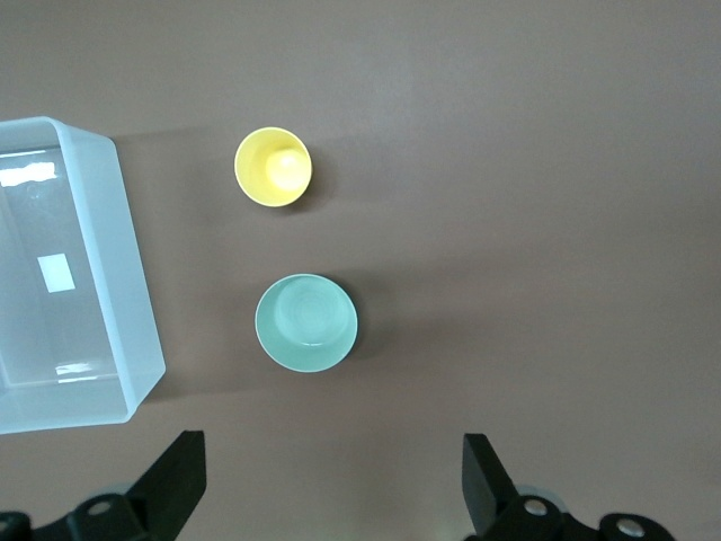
1. In this image, is the bowl @ column 306, row 318 less than 100 centimetres from the tips of the fingers? (Y/N)
Y
